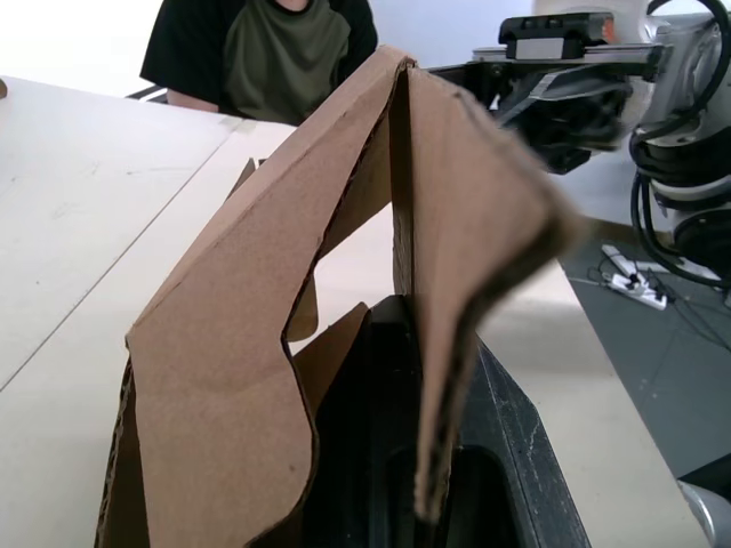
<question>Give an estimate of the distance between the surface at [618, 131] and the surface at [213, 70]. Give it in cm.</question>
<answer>Estimated: 91.8 centimeters.</answer>
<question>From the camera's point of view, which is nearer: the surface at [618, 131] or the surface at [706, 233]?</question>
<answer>Should be the surface at [618, 131].</answer>
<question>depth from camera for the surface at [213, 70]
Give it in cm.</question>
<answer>91.9 centimeters from the camera.</answer>
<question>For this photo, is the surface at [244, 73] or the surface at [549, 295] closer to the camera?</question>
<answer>The surface at [549, 295] is in front.</answer>
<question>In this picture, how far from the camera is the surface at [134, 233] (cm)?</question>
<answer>Its depth is about 38.2 centimeters.</answer>
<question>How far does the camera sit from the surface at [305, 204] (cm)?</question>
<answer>Approximately 5.8 centimeters.</answer>
